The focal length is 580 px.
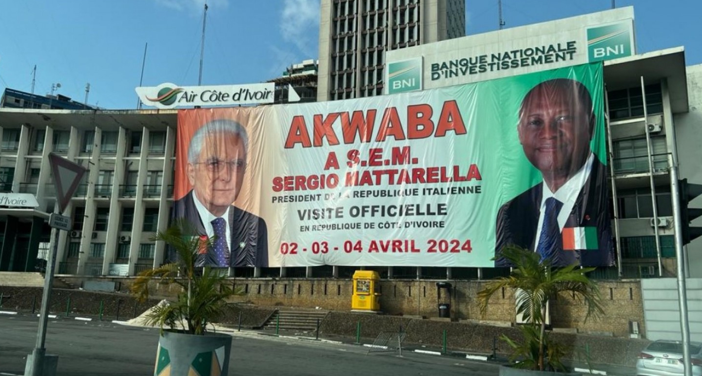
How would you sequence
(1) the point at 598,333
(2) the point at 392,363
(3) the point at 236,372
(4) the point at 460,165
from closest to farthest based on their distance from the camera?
(3) the point at 236,372 → (2) the point at 392,363 → (1) the point at 598,333 → (4) the point at 460,165

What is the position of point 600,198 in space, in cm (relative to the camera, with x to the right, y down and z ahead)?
(1311, 58, 3038)

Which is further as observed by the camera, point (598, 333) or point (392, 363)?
point (598, 333)

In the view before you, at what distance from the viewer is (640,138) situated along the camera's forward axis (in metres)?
35.0

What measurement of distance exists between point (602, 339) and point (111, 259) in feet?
116

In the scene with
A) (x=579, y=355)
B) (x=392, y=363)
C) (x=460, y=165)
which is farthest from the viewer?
(x=460, y=165)

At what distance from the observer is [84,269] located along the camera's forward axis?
43.8 metres

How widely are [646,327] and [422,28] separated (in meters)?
59.9

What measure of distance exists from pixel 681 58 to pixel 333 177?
21.1m

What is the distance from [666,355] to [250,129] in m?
31.4

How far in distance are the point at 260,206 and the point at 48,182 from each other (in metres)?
19.6

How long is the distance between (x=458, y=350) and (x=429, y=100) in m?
17.0

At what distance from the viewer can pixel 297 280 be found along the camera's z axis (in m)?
36.2

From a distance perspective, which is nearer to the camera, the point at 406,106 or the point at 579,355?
the point at 579,355

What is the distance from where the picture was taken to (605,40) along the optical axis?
1548 inches

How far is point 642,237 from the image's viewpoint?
33660 mm

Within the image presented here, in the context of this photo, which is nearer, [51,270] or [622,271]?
[51,270]

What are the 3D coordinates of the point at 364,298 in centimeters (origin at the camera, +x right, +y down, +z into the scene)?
(77, 613, 3191)

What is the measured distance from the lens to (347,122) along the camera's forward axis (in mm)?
37722

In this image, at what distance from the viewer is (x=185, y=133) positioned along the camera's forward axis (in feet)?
136

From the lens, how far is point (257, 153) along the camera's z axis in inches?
1556

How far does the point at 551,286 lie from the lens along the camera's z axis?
7926mm

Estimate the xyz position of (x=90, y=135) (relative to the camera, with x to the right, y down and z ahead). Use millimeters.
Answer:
(-21707, -4366, 47901)
